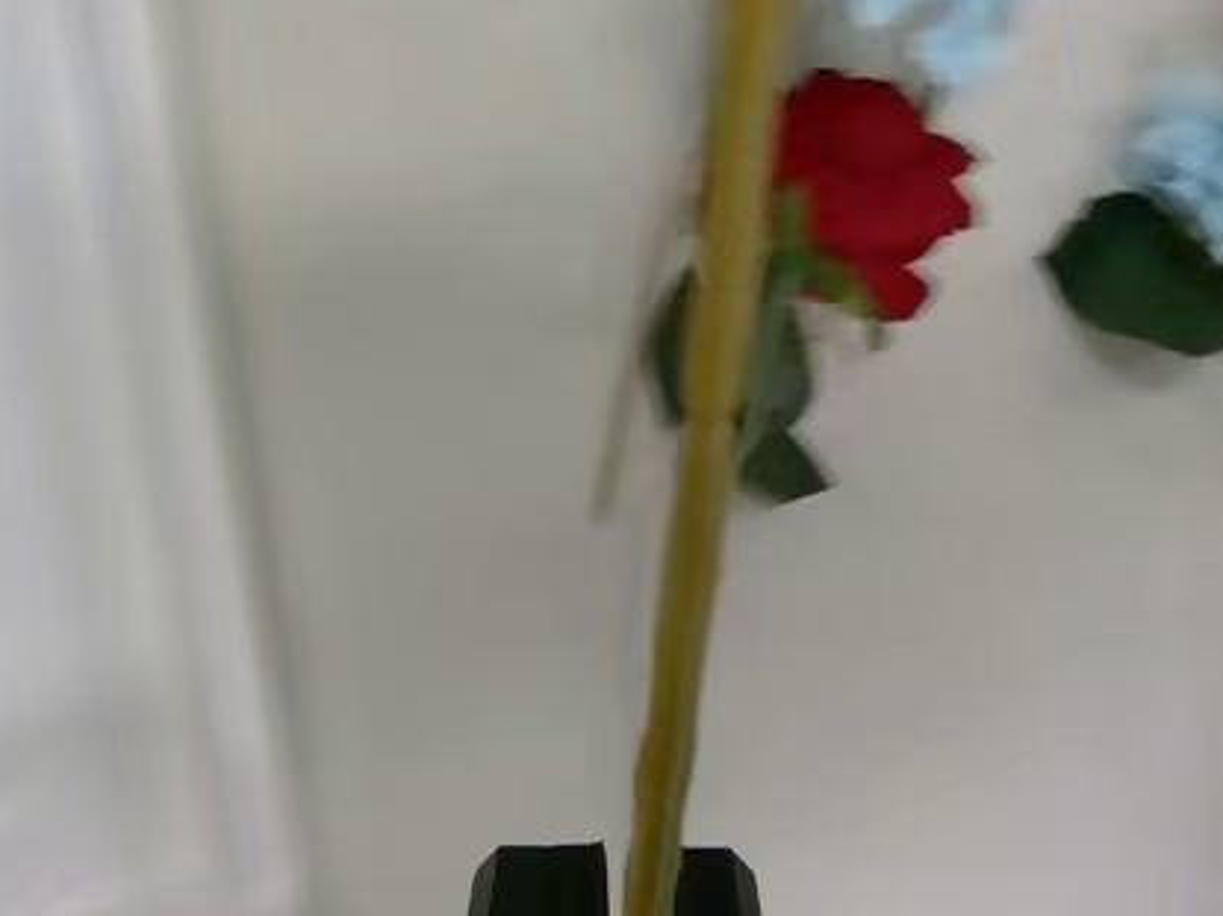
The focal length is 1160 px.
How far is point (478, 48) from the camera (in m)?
0.375
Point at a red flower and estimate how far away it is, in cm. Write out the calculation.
Location: (867, 175)
Edge pixels: (786, 97), (932, 242)
Size in pixels = √((932 - 786)² + (242 - 97)²) = 206 px
Real size ≈ 6.8 cm
Depth = focal length · real size / size in pixels = 1160 · 6.8 / 206 = 38.3 cm
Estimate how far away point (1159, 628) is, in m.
0.527
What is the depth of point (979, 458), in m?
0.476
